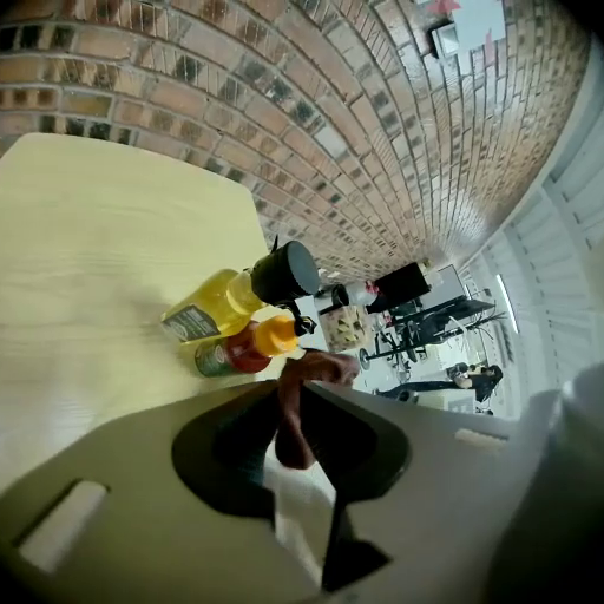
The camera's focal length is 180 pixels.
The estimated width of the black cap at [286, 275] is 38 millimetres.
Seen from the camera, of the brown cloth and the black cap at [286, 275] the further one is the brown cloth.
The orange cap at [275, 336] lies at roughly 133 millimetres from the camera.
